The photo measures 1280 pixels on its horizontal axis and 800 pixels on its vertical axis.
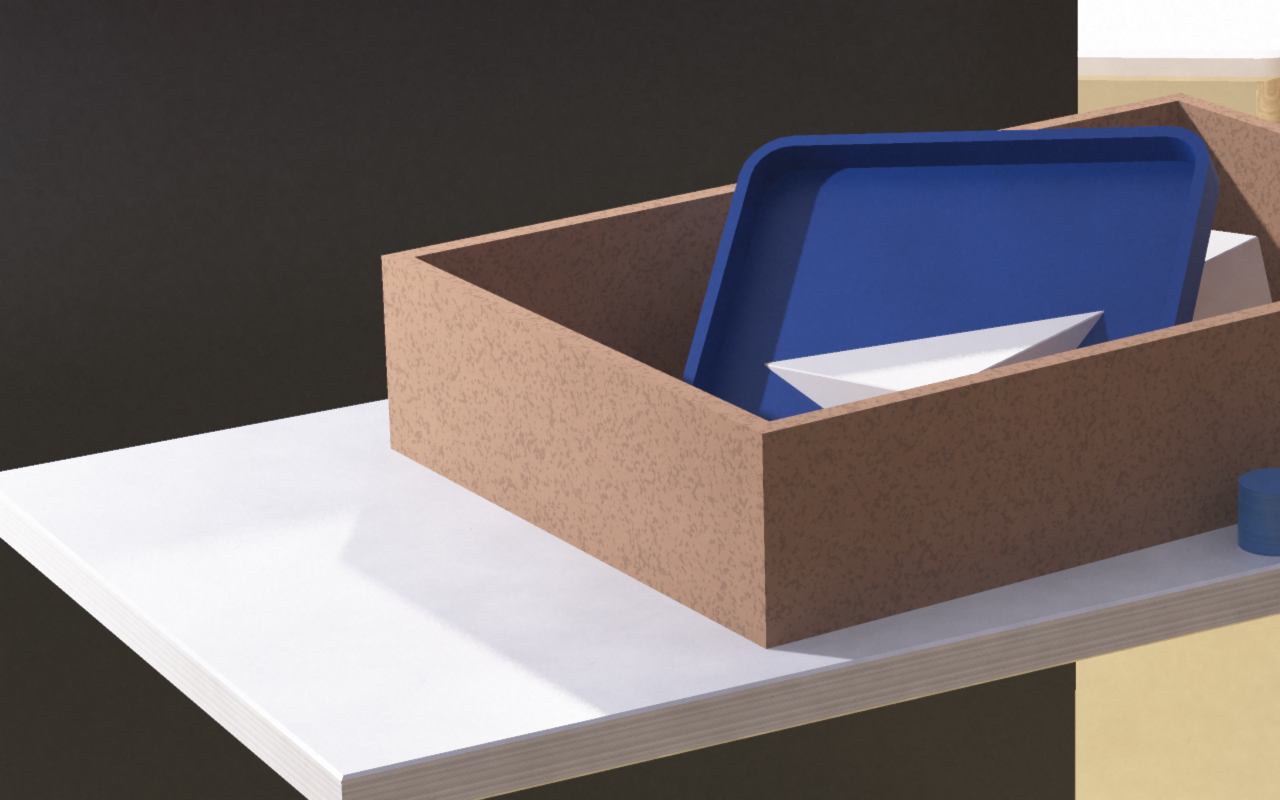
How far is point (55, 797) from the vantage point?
309.2 centimetres

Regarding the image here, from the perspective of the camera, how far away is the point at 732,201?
9.073ft

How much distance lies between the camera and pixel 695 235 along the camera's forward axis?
2.809 metres

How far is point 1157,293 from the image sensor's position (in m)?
2.644

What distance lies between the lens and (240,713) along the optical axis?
2.389m

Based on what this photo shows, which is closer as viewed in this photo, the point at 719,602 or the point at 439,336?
the point at 719,602

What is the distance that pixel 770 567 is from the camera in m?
2.411

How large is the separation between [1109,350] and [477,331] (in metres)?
0.369

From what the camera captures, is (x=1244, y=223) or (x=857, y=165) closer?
(x=857, y=165)

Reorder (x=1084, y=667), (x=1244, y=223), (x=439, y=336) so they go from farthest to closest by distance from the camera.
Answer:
(x=1084, y=667)
(x=1244, y=223)
(x=439, y=336)

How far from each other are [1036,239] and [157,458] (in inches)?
21.12

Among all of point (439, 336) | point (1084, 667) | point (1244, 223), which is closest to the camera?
point (439, 336)

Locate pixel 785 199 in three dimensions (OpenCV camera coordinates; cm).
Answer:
(8.8, -12.1, 278.3)

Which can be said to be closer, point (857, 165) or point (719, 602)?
point (719, 602)

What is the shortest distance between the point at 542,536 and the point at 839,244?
28.7 cm

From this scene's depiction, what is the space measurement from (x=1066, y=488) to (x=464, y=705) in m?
0.370

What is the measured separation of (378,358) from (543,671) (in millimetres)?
744

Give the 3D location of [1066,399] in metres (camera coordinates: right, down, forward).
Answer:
(0.231, 0.000, 2.492)

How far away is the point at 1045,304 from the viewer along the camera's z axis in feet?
8.751

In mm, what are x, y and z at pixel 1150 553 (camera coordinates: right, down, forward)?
(282, 85, 2544)

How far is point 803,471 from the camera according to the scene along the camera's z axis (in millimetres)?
2407

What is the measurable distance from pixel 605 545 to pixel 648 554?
45 mm

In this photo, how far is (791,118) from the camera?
10.558ft
